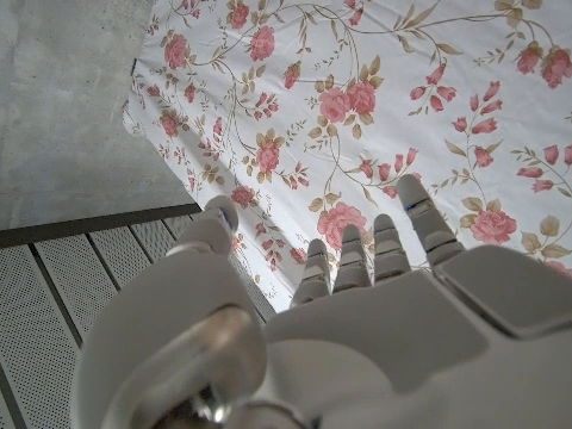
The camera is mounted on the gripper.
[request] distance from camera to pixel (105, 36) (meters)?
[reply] 0.812 m
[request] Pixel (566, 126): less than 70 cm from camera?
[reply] yep
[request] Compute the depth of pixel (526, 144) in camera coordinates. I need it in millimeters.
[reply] 361 mm
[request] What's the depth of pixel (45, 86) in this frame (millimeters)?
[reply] 791 mm
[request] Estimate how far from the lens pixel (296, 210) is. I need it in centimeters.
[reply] 52.9 cm
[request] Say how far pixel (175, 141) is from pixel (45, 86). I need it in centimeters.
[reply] 47.9 cm
